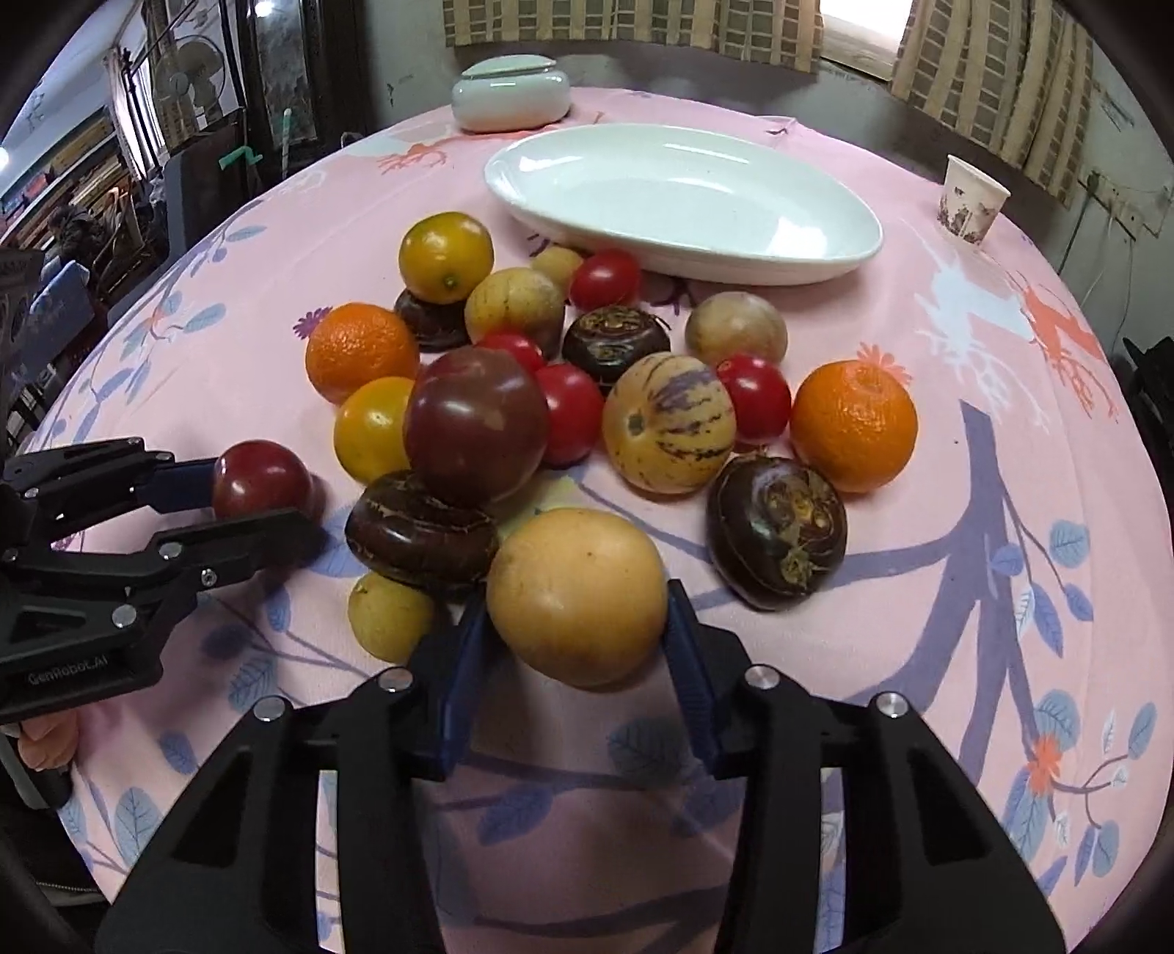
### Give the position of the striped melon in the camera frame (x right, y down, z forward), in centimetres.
[2.4, -1.4, 11.9]

